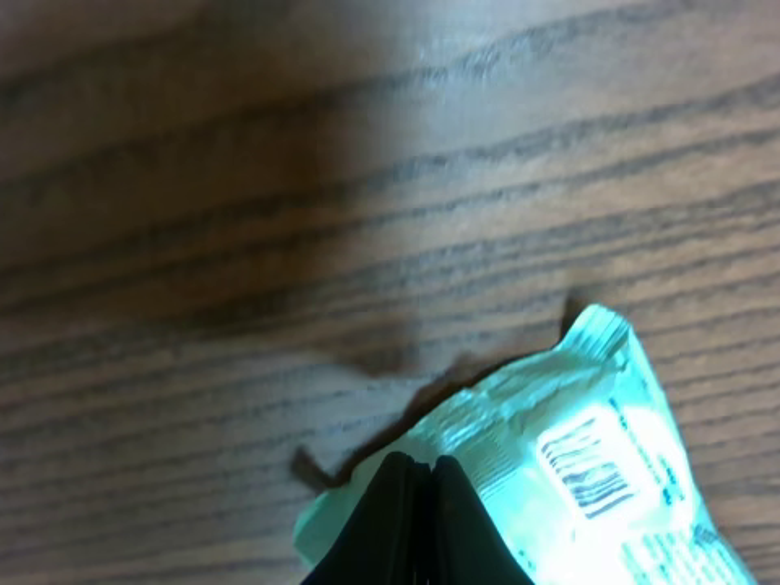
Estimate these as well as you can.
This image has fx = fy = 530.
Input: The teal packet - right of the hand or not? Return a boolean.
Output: True
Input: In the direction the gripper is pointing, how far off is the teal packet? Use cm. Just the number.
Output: 0.9
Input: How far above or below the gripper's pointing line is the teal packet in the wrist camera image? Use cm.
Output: up 0.3
